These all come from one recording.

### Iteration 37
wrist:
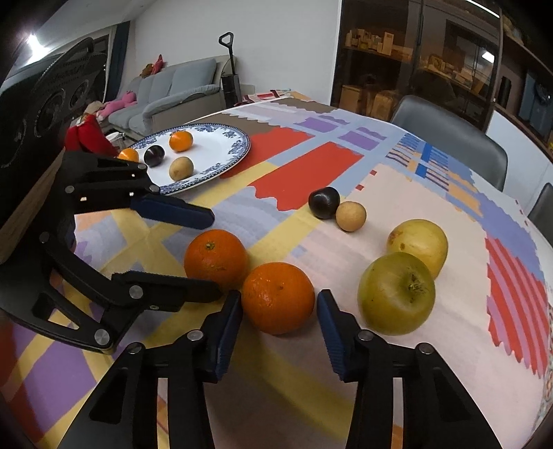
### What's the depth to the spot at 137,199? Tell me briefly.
The depth of the spot at 137,199 is 113 millimeters.

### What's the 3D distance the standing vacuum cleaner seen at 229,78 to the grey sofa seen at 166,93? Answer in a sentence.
The distance of the standing vacuum cleaner seen at 229,78 from the grey sofa seen at 166,93 is about 1177 millimeters.

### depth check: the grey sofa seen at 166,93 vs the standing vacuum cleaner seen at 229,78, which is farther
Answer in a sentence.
Ranking the grey sofa seen at 166,93 and the standing vacuum cleaner seen at 229,78 by depth, the farther comes out as the grey sofa.


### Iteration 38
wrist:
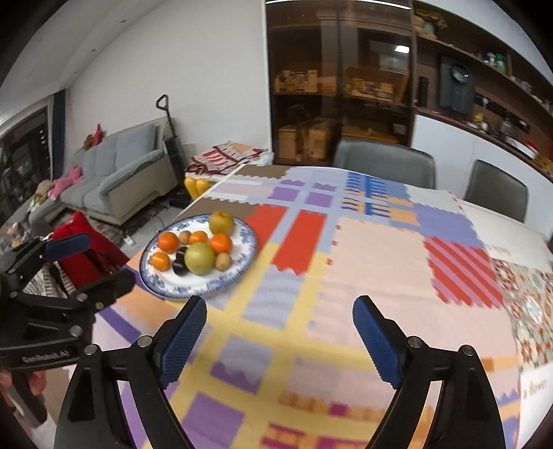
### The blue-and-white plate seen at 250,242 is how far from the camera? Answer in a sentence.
The blue-and-white plate seen at 250,242 lies at roughly 366 millimeters from the camera.

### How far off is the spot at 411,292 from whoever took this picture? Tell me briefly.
The depth of the spot at 411,292 is 277 millimeters.

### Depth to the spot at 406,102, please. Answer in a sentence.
From where the picture was taken, the spot at 406,102 is about 841 millimeters away.

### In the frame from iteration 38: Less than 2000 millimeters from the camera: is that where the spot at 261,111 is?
Yes.

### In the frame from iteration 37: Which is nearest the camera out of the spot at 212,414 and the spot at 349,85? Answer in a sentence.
Comparing the spot at 212,414 and the spot at 349,85, the smaller distance from the camera belongs to the spot at 212,414.

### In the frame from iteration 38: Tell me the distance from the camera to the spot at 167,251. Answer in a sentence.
The z-distance from the camera to the spot at 167,251 is 349 millimeters.

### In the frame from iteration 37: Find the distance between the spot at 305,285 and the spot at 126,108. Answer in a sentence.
distance from the spot at 305,285 to the spot at 126,108 is roughly 3714 millimeters

